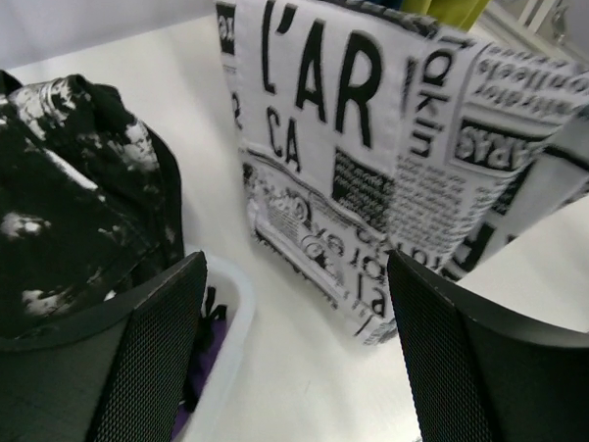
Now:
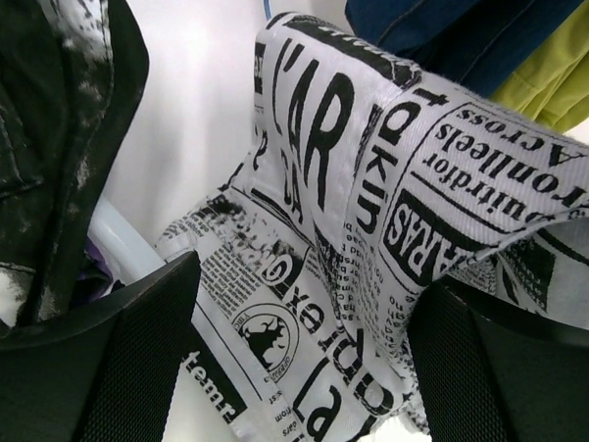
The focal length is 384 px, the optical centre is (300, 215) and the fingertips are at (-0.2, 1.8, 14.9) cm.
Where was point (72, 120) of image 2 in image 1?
[152, 209]
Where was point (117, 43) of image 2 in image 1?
[159, 158]
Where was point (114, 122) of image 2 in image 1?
[172, 201]
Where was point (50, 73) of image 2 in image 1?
[135, 190]
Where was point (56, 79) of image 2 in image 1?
[136, 190]
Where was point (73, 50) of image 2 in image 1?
[134, 170]
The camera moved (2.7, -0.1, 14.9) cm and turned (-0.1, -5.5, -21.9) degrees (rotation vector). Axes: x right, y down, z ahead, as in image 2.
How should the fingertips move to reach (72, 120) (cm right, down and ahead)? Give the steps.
In image 1: (152, 209)
Lens distortion: small
Corrected for the turn = (152, 209) rotated by (0.1, 5.5, 21.9) degrees = (205, 162)
Shift in x = 205 - 72 = 133 px
Pixels from centre = 205 - 300 = -95 px
Depth = (focal length * move right - pixels from centre * move ahead) / shift = (384 * 2.7 - (-95) * 14.9) / 133 = (1036.8 - (-1415.5)) / 133 = 2452.3 / 133 = 18.4 cm
Right of the camera ~ -11.0 cm
Down from the camera ~ -4.7 cm
Offset = (right, down, depth) - fingertips = (-11.0, -4.7, 18.4) - (-0.2, 1.8, 14.9) = (-10.8, -6.5, 3.5) cm
Between the fingers? no
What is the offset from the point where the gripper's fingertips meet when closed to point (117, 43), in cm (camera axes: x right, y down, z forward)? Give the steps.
In image 1: (159, 158)
Lens distortion: small
Corrected for the turn = (159, 158) rotated by (0.1, 5.5, 21.9) degrees = (229, 118)
Shift in x = 229 - 117 = 112 px
Pixels from centre = 229 - 300 = -71 px
Depth = (focal length * move right - pixels from centre * move ahead) / shift = (384 * 2.7 - (-71) * 14.9) / 112 = (1036.8 - (-1057.9)) / 112 = 2094.7 / 112 = 18.7 cm
Right of the camera ~ -9.1 cm
Down from the camera ~ -8.5 cm
Offset = (right, down, depth) - fingertips = (-9.1, -8.5, 18.7) - (-0.2, 1.8, 14.9) = (-8.9, -10.3, 3.8) cm
Between the fingers? no
